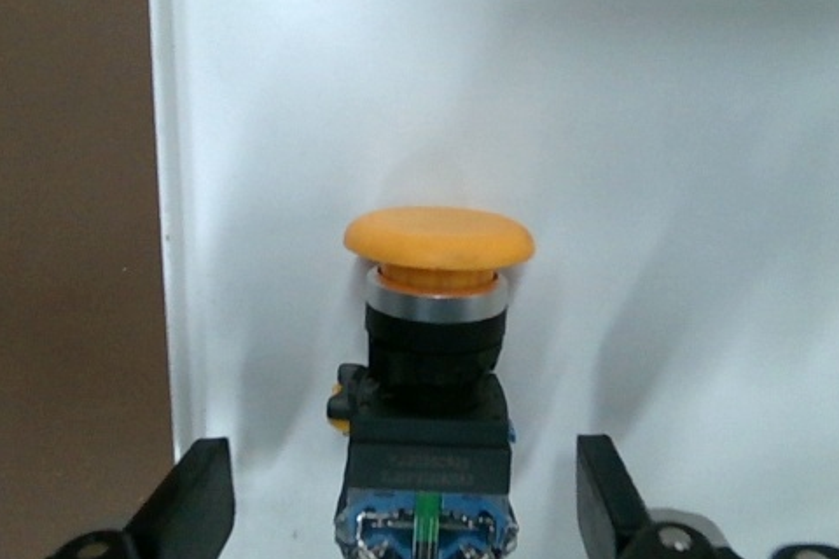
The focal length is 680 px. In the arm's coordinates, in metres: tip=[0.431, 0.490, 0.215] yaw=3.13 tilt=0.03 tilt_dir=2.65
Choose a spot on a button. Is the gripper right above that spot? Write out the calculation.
Button: pixel (429, 402)
Going straight down, the gripper lands at: (403, 454)
Offset right in the image ≈ 0.006 m
Offset up in the image ≈ 0.015 m
Image right, in the arm's axes = (cos(yaw), sin(yaw)) = (cos(3.13), sin(3.13)) = (-1.000, 0.012)
Image up, in the arm's axes = (-sin(yaw), cos(yaw)) = (-0.012, -1.000)
Move = offset right * image right + offset up * image up = 0.006 * (-1.000, 0.012) + 0.015 * (-0.012, -1.000) = (-0.006, -0.015) m
Goal = tip + move = (0.431, 0.490) + (-0.006, -0.015) = (0.425, 0.475) m
Distance to move = sqrt((-0.006)^2 + (-0.015)^2) = 0.016 m
Lined up (within 0.02 m)? 0.016 < 0.02, so yes
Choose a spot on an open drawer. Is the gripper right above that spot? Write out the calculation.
Open drawer: pixel (722, 49)
Going straight down, the gripper lands at: (403, 454)
Offset right in the image ≈ 0.084 m
Offset up in the image ≈ 0.097 m
Image right, in the arm's axes = (cos(yaw), sin(yaw)) = (cos(3.13), sin(3.13)) = (-1.000, 0.012)
Image up, in the arm's axes = (-sin(yaw), cos(yaw)) = (-0.012, -1.000)
Move = offset right * image right + offset up * image up = 0.084 * (-1.000, 0.012) + 0.097 * (-0.012, -1.000) = (-0.085, -0.096) m
Goal = tip + move = (0.431, 0.490) + (-0.085, -0.096) = (0.346, 0.394) m
Distance to move = sqrt((-0.085)^2 + (-0.096)^2) = 0.128 m
Lined up (within 0.02 m)? 0.128 >= 0.02, so no
